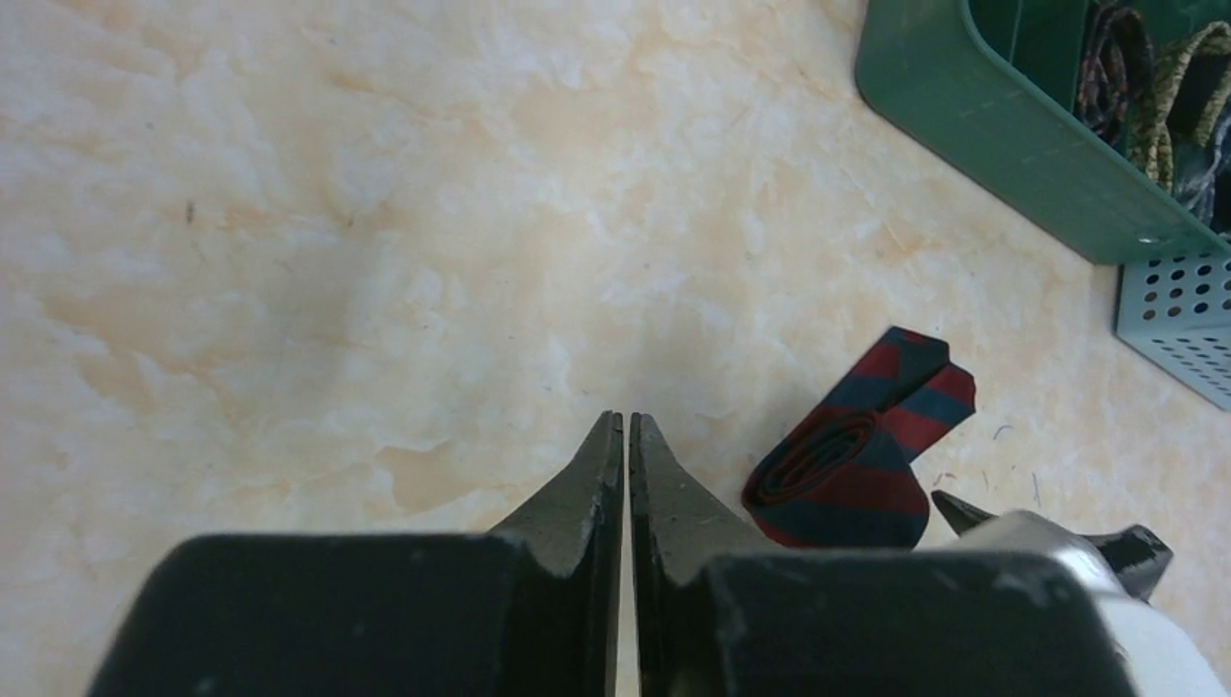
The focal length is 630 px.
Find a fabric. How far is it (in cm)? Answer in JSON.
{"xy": [835, 494], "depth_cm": 28.5}
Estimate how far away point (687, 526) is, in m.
0.084
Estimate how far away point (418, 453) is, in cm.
26.2
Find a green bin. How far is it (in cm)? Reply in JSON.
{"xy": [967, 61], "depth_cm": 32.8}
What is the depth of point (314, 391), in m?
0.247
